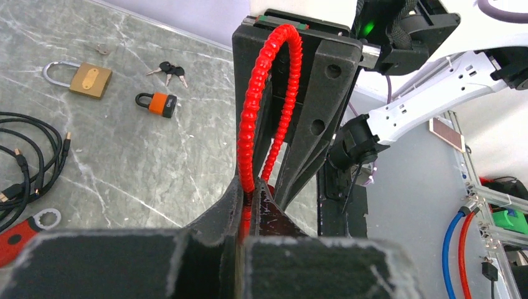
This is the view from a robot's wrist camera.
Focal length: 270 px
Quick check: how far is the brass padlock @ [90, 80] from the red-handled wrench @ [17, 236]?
27.3 cm
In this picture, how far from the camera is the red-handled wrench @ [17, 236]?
35.1 cm
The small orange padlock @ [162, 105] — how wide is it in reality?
4.1 cm
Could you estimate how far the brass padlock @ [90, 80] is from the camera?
48.1 cm
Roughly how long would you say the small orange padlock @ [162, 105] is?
7.7 cm
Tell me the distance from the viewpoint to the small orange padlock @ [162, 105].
50.9 cm
